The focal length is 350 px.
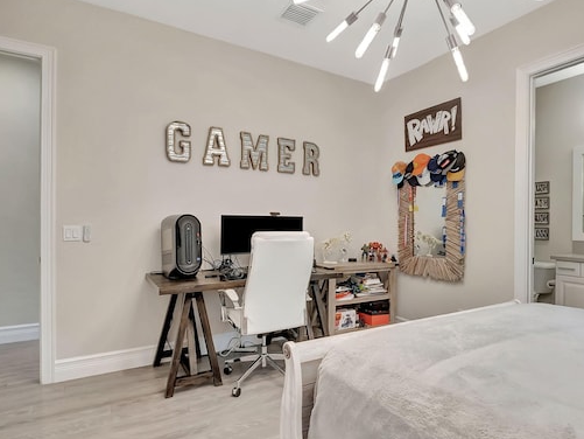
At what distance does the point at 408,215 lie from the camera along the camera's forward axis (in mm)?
3637

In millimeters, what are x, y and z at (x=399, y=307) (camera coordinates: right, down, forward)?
(1172, 957, 3755)

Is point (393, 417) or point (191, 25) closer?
point (393, 417)

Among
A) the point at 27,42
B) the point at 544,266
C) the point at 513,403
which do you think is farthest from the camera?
the point at 544,266

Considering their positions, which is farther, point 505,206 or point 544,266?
point 544,266

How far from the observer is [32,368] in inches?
113

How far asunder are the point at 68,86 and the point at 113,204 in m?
0.91

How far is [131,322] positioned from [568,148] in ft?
14.7

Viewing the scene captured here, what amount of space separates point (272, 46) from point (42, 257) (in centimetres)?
259

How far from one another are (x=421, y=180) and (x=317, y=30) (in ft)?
5.62

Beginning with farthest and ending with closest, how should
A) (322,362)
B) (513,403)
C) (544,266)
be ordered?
(544,266) > (322,362) > (513,403)

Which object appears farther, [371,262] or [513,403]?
[371,262]

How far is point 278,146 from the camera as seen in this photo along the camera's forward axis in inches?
138

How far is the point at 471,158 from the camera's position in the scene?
308 centimetres

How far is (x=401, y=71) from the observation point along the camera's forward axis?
3757mm

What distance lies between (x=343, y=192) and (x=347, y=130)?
0.71m

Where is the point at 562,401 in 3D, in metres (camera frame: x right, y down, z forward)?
(0.68, 0.45, 0.84)

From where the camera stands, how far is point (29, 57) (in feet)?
8.66

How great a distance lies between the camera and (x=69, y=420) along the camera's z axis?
82.3 inches

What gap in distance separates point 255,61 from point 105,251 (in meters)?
2.18

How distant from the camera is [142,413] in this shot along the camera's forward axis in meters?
2.17

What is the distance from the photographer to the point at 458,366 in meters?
1.06

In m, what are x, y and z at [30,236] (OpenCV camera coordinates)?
(-2.64, 0.17, 3.67)
